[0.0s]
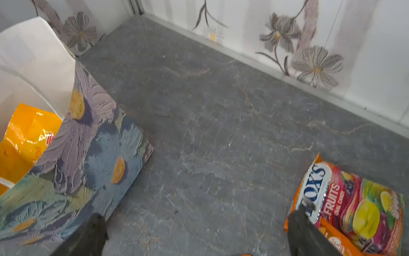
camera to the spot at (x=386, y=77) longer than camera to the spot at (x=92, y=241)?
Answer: yes
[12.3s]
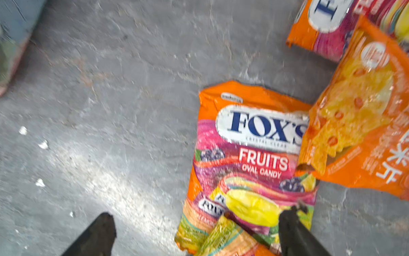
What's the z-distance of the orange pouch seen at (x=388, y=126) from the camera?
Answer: Depth: 20 centimeters.
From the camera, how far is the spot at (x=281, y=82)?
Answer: About 24 centimeters from the camera.
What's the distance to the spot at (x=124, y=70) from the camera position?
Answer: Close to 25 centimeters.
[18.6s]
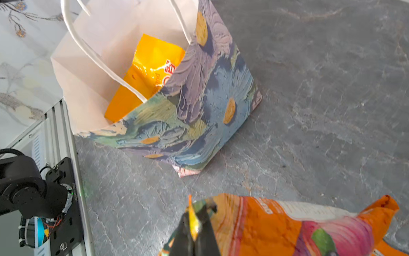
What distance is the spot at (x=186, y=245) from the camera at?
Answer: Looks like 8 centimeters.
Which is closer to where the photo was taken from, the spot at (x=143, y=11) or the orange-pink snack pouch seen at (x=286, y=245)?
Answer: The orange-pink snack pouch seen at (x=286, y=245), by the look of it.
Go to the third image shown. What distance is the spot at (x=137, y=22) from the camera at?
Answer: 33 centimeters, roughly.
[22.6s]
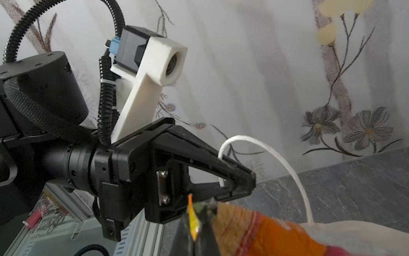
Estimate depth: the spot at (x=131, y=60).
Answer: 17 centimeters.
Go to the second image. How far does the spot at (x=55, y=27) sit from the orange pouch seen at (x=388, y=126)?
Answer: Around 34 centimeters, point to point.
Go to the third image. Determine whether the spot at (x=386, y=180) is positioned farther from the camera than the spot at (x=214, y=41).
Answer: yes
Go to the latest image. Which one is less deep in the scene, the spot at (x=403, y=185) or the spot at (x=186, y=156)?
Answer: the spot at (x=186, y=156)
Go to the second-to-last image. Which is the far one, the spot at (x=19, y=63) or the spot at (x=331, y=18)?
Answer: I'd go with the spot at (x=19, y=63).
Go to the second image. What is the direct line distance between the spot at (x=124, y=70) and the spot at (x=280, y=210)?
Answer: Looks like 21 centimeters.
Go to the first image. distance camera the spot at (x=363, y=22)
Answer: About 39 centimeters from the camera.
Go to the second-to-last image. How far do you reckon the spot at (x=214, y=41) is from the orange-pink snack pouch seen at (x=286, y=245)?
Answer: Close to 18 centimeters.
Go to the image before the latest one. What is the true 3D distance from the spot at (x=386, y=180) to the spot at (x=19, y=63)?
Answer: ~79 centimeters
